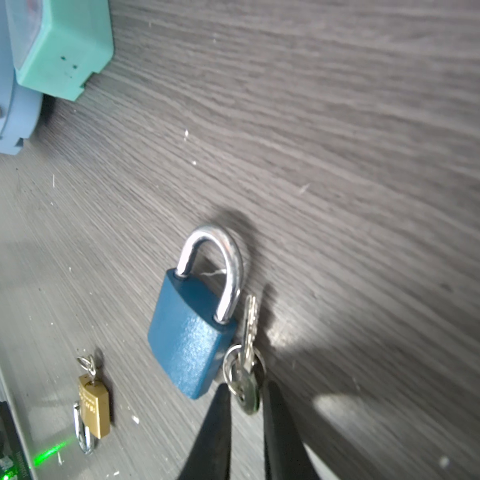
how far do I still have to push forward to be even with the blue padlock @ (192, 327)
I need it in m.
0.016 meters
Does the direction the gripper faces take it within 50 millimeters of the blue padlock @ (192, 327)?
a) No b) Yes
b) Yes
